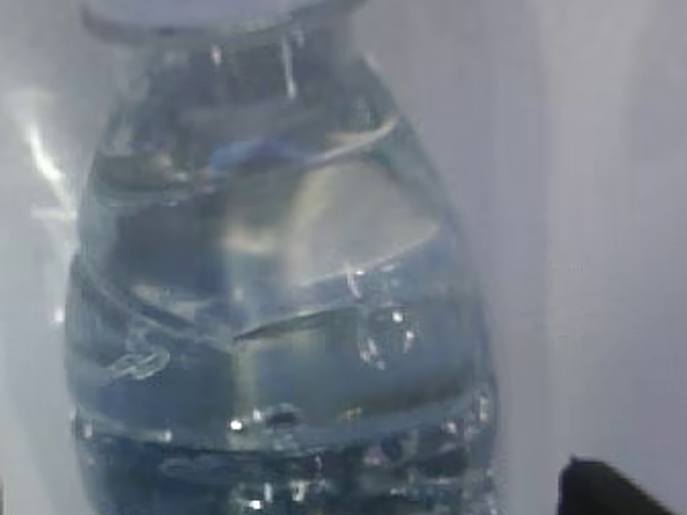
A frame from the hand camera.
**Question:** Tell me how far into the scene the point at (628, 221) sits, measured from the camera. Measure in metres.
**Answer:** 0.168

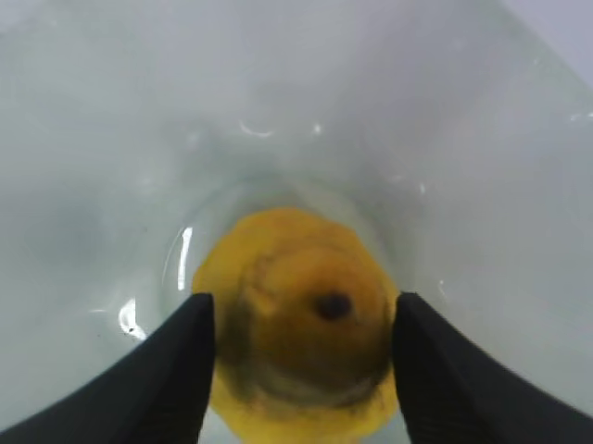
**Question:** Tell me how far into the scene the point at (74, 361) sits, measured from the camera. Measure in metres.
**Answer:** 0.158

